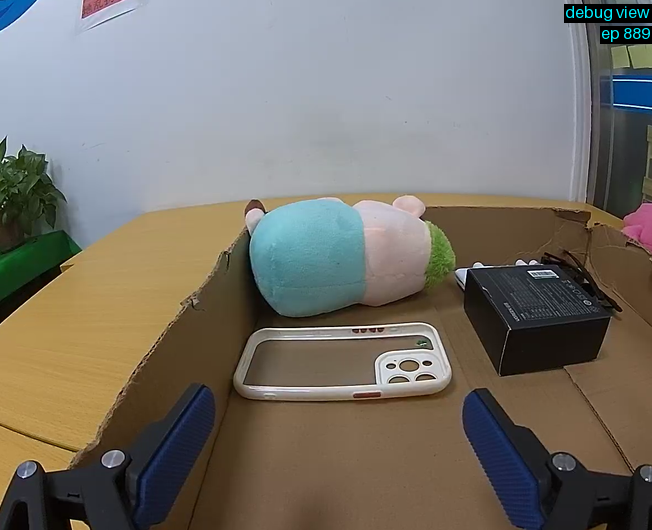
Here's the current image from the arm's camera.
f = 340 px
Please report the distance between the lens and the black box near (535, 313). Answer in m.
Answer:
0.218
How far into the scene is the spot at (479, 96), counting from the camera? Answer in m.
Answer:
0.708
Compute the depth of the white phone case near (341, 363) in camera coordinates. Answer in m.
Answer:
0.248
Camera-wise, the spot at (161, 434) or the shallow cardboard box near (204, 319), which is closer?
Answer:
spot at (161, 434)
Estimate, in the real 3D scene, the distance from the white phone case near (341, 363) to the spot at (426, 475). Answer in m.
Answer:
0.110
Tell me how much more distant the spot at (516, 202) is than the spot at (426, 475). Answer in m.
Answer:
0.577
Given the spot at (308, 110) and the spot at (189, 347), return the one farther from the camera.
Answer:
spot at (308, 110)
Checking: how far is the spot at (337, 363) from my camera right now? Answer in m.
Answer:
0.248
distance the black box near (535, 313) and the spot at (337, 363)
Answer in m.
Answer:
0.156
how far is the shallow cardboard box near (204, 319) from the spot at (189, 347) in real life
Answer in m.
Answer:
0.025
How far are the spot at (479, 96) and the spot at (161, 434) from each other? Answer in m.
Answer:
0.889
